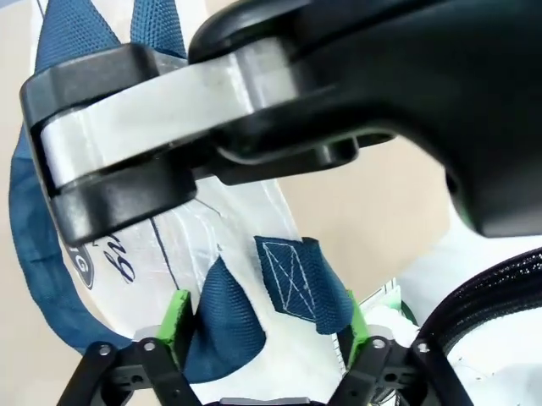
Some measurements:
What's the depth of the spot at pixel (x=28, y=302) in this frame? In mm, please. 276
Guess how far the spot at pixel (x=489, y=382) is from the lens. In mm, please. 438
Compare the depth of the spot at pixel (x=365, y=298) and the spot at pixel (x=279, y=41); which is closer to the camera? spot at pixel (x=279, y=41)
